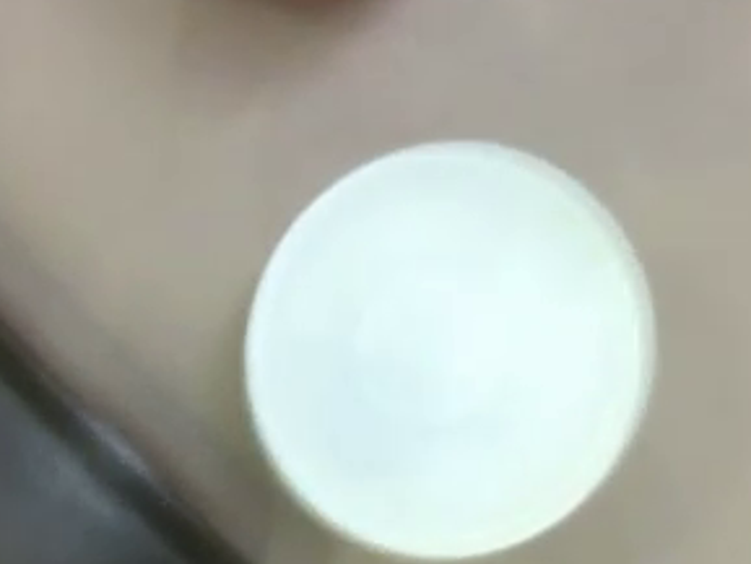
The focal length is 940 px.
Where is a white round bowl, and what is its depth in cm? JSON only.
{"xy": [453, 333], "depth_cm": 25.7}
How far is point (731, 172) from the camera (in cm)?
31.2
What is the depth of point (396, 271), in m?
0.254
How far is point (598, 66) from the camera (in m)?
0.304
